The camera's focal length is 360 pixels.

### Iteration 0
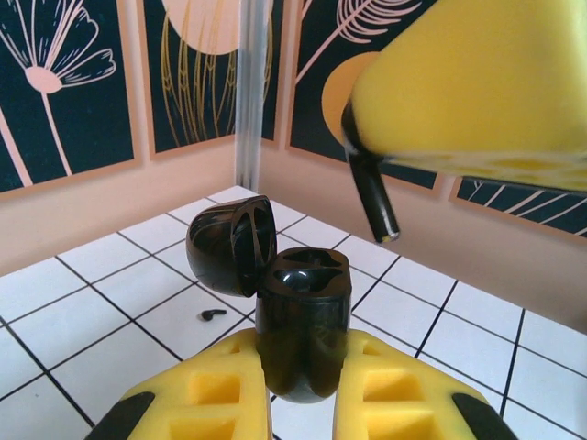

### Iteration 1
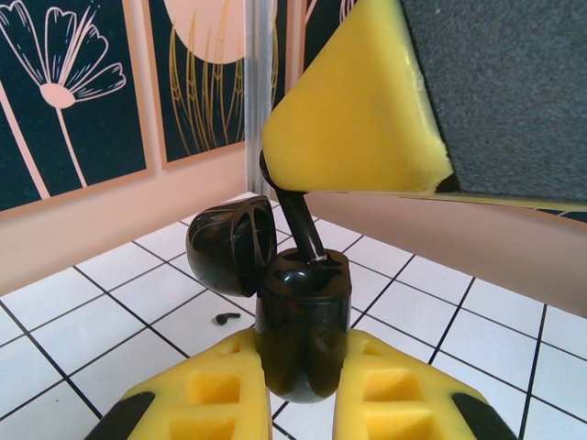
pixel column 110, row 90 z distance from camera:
53.7 centimetres
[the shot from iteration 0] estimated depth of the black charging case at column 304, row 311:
7.0 centimetres
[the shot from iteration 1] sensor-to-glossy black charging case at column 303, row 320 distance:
7.2 centimetres
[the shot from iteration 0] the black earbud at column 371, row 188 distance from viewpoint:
7.6 centimetres
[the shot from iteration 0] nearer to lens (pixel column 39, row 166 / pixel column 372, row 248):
Pixel column 39, row 166
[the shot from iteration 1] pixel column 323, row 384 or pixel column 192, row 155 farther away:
Pixel column 192, row 155
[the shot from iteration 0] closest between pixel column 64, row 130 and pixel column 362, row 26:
Pixel column 64, row 130
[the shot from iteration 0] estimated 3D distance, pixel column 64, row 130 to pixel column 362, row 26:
49.4 centimetres
